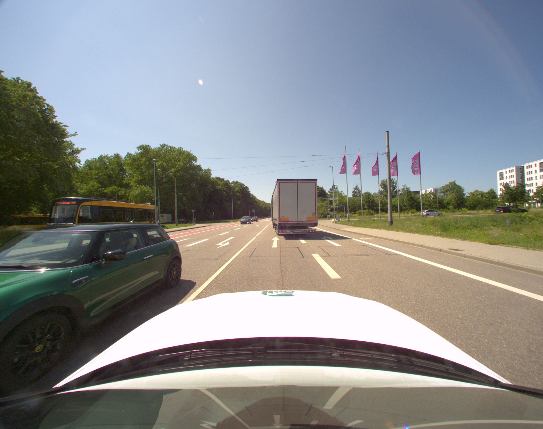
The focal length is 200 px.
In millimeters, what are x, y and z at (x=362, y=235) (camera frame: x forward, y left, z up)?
(13834, -5952, -1525)

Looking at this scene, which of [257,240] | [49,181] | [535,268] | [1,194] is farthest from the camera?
[49,181]

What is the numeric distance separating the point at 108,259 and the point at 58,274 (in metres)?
0.55

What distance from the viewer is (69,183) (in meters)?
37.5

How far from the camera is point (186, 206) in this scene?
58.8 m

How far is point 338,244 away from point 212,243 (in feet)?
21.9

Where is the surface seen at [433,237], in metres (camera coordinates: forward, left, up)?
(10.64, -8.29, -1.26)

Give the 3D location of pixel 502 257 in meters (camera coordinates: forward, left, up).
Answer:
(6.01, -6.71, -1.28)

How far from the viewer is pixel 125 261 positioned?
3095 millimetres

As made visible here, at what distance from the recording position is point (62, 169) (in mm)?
31875

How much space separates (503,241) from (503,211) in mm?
44269

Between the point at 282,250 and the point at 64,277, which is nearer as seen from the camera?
the point at 64,277

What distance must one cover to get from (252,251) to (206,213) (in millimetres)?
58212

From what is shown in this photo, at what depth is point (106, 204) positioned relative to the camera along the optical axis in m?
19.0

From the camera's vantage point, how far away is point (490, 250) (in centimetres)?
694

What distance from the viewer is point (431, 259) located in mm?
6403

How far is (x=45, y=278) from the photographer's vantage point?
6.95 feet

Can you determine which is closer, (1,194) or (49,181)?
(1,194)

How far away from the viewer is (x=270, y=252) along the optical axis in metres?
8.30

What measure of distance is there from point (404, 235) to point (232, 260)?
10.3 metres

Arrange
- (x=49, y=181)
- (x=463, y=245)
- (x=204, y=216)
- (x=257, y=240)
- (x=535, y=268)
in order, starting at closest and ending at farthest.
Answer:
1. (x=535, y=268)
2. (x=463, y=245)
3. (x=257, y=240)
4. (x=49, y=181)
5. (x=204, y=216)

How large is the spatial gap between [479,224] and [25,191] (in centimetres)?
5504

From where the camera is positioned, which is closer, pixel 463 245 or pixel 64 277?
pixel 64 277
